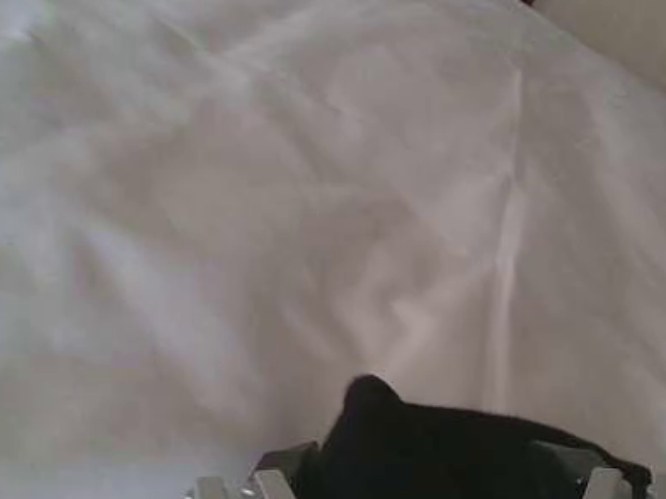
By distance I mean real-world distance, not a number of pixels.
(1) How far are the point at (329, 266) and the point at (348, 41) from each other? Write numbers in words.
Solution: thirty-three centimetres
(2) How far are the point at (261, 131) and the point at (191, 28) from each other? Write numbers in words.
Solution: thirteen centimetres
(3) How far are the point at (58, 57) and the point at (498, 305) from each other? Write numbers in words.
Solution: twenty-five centimetres
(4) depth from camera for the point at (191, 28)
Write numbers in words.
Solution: forty-seven centimetres
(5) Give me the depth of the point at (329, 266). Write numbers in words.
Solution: thirty centimetres
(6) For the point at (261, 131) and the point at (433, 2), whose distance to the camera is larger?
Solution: the point at (433, 2)
